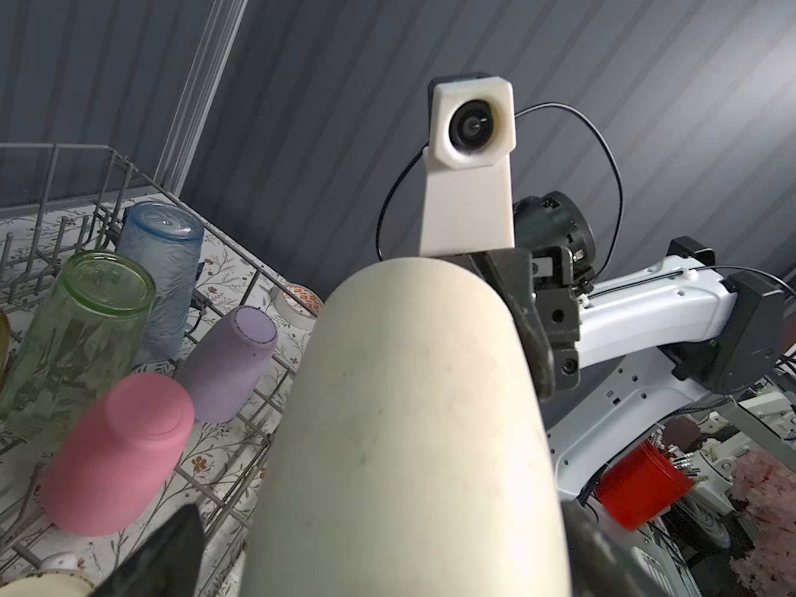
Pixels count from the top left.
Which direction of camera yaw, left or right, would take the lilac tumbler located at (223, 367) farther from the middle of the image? right
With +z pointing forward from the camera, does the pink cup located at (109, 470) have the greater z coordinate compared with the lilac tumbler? no
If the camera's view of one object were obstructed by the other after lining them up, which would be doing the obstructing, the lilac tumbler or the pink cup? the pink cup
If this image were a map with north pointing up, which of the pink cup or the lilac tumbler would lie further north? the lilac tumbler
